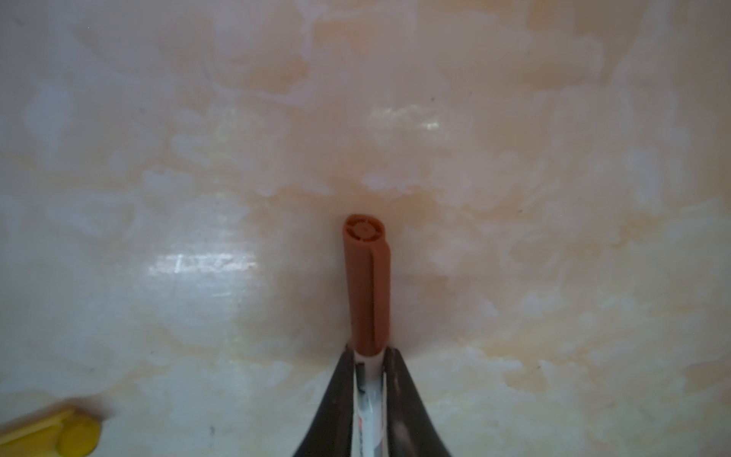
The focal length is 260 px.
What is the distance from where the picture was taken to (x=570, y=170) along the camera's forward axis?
7.9cm

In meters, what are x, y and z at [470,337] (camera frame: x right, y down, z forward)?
(0.040, 0.045, 0.101)

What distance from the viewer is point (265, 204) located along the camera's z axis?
0.070 metres

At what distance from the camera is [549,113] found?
0.235ft

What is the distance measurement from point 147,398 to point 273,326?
0.052 metres

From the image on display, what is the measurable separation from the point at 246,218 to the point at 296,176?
0.060 ft

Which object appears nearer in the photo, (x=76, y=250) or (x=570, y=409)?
(x=76, y=250)

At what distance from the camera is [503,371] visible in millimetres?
112

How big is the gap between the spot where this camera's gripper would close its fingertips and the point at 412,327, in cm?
2.1

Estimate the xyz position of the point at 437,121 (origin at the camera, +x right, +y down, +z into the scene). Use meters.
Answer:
(0.018, -0.024, 0.068)

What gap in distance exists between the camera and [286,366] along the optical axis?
93mm

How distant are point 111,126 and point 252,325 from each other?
0.062m

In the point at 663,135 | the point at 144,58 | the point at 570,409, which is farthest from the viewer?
the point at 570,409

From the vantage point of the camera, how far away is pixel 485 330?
101 millimetres

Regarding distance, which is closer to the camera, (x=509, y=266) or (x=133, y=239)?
(x=133, y=239)

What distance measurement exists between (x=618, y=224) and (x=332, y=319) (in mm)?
105

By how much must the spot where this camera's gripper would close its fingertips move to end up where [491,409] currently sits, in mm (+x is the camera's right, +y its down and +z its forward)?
(59, 36, 27)

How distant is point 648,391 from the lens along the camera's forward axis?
0.136 m

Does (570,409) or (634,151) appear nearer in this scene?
(634,151)

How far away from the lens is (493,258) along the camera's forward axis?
88 millimetres

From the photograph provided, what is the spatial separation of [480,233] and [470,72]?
0.045m

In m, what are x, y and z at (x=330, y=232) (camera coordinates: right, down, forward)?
(-0.012, 0.004, 0.076)

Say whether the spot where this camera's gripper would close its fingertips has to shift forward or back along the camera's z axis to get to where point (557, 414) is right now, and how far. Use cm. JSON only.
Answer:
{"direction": "forward", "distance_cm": 3.7}

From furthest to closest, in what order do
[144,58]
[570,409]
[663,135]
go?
[570,409]
[663,135]
[144,58]

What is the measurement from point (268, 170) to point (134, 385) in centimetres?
8.7

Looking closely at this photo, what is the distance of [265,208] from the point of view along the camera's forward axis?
70 mm

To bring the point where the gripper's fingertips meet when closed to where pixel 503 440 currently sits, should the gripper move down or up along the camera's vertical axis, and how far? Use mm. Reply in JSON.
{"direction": "down", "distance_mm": 60}
